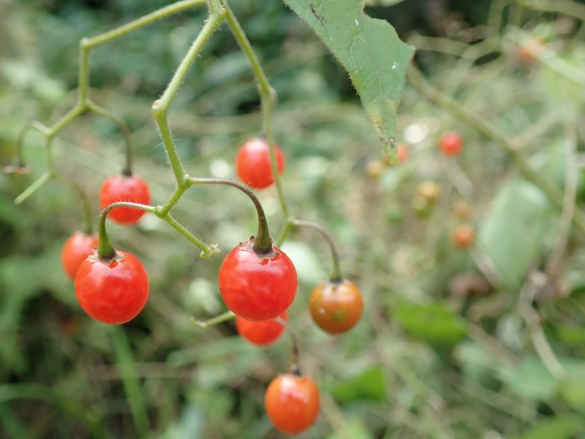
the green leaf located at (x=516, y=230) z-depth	174 mm
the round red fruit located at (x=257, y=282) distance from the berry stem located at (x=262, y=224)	6 mm
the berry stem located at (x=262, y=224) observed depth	90 mm
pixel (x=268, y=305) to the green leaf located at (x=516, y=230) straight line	98 mm
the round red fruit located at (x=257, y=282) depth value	90 mm
